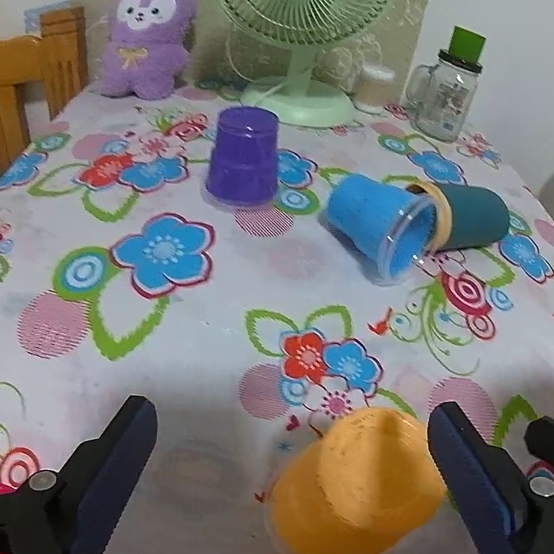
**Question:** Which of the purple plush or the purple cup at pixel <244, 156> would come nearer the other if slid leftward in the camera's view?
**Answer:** the purple cup

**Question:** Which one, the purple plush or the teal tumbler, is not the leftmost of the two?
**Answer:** the teal tumbler

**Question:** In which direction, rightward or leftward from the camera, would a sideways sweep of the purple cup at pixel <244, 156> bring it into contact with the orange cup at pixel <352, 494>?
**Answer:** rightward

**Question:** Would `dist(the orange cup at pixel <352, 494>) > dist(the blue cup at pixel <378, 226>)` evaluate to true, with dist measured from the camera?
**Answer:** no

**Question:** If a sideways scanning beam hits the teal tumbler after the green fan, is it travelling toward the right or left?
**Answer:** right

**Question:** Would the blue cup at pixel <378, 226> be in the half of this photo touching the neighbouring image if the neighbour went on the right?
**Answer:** yes

